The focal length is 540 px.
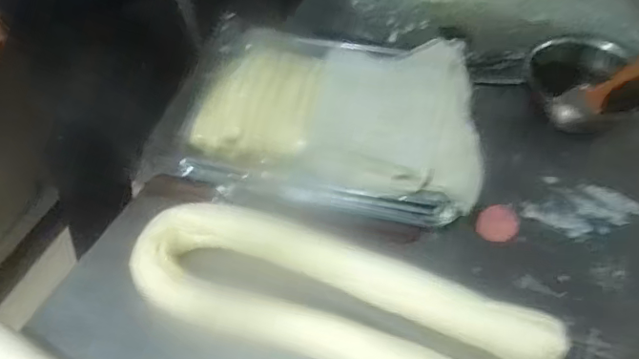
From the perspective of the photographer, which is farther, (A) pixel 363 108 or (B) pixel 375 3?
(B) pixel 375 3

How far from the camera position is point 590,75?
2.679ft

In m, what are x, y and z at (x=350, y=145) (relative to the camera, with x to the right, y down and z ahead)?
(0.039, -0.042, 0.676)

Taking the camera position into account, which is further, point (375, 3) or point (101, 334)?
point (375, 3)

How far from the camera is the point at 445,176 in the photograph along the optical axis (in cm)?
65.1

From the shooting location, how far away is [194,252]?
2.194ft

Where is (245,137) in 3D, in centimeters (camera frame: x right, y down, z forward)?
(-9.6, -5.4, 70.0)

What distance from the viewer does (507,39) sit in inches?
38.89

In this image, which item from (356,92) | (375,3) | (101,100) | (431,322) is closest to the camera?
(431,322)

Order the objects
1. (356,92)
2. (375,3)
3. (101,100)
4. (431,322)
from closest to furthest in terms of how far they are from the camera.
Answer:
(431,322) < (356,92) < (101,100) < (375,3)

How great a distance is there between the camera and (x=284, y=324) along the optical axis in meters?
0.65

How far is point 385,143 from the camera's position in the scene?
0.67 m

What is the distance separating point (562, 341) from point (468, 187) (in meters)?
0.20

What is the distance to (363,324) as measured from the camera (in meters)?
0.65

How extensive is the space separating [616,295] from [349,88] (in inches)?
16.36

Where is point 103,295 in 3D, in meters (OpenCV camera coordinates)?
(-0.257, 0.138, 0.645)

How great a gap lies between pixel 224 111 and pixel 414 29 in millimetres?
446

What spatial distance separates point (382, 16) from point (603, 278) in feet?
1.97

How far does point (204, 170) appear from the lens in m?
0.70

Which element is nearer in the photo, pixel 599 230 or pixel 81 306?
pixel 81 306

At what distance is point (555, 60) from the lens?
823mm

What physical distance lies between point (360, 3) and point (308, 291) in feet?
2.02

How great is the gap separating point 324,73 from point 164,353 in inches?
16.04
